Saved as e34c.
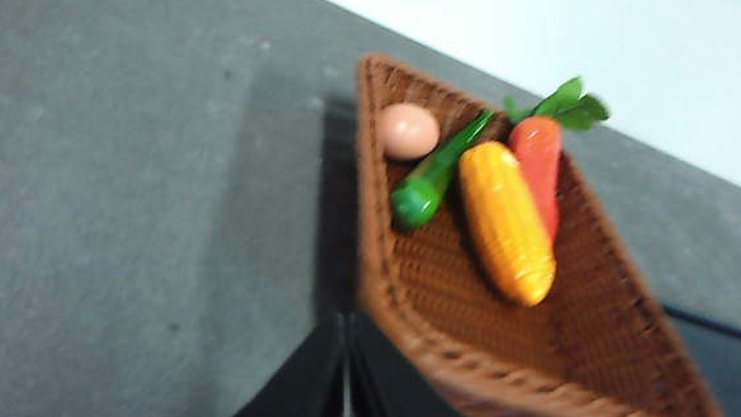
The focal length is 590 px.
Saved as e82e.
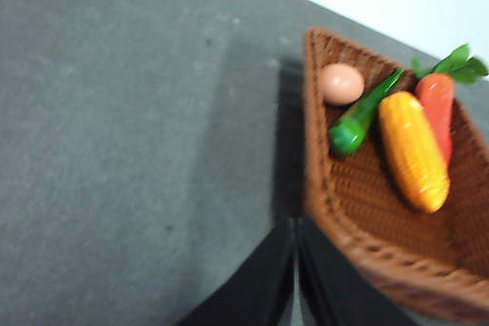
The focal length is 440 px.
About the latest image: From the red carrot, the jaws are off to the left as seen in the photo.
